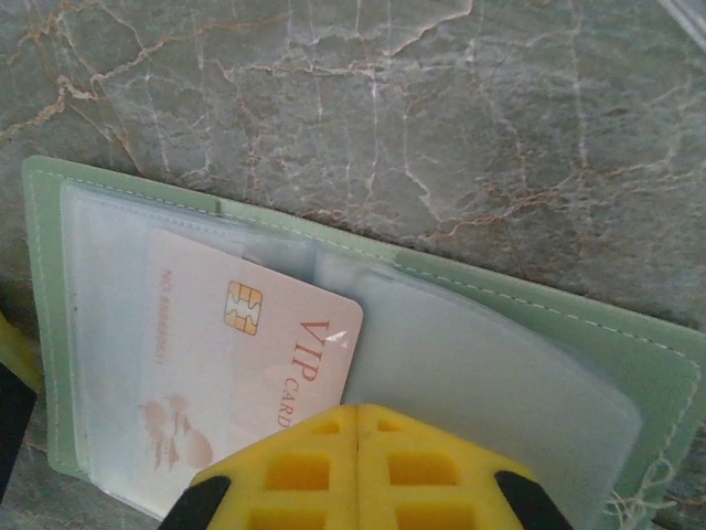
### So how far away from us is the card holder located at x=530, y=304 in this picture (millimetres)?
About 83 mm.

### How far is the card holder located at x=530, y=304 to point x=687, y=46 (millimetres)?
About 48 mm.

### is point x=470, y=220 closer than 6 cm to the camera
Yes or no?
No.

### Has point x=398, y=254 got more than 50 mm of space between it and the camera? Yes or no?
Yes.

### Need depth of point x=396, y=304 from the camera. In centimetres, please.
About 9.1 cm.

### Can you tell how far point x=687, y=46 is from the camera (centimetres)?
About 6.6 cm.

